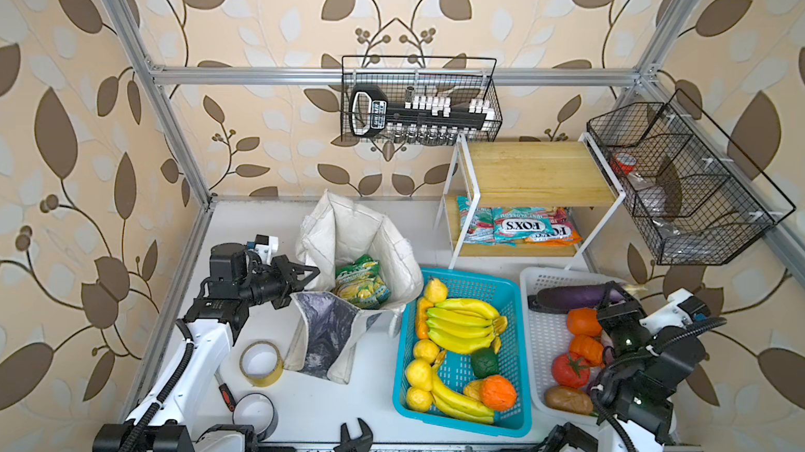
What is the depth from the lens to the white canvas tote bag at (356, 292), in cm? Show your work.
Edge pixels: (347, 379), (365, 205)
True size ~ 40.2 cm
Apparent size = sqrt((365 - 347)**2 + (379 - 205)**2) = 175 px
Focal length ~ 380 px
Distance from the camera = focal length * true size / apparent size = 380 * 40.2 / 175 = 87.3 cm
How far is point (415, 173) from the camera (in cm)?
119.8
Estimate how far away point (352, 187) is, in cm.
123.8
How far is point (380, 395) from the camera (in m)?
0.84
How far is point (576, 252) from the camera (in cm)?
89.0
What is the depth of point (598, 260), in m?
1.13
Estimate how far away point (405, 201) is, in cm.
126.9
